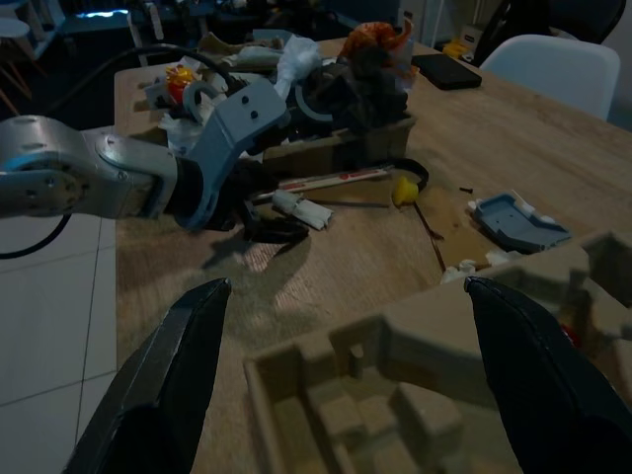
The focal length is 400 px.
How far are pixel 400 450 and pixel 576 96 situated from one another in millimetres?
821

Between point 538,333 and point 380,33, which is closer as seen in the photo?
point 538,333

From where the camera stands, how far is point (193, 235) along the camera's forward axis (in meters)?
0.391

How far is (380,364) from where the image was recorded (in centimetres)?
25.0

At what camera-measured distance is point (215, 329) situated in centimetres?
9.4

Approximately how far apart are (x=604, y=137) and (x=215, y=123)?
1.769 ft

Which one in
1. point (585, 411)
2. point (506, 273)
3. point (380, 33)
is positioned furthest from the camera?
point (380, 33)

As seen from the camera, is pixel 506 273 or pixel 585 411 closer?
pixel 585 411

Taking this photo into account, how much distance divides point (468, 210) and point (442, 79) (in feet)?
1.247

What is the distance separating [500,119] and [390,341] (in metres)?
0.495

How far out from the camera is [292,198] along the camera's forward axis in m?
0.417

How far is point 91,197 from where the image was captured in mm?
270

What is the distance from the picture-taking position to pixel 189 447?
0.072 meters

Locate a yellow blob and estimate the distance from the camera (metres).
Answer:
(402, 188), 0.421 metres

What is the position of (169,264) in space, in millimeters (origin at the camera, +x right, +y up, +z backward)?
(-128, -33, -354)

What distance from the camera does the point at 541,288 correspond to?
27.3 centimetres

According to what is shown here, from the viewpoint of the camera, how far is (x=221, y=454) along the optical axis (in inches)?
8.58

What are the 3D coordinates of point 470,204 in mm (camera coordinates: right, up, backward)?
(161, 23, -407)
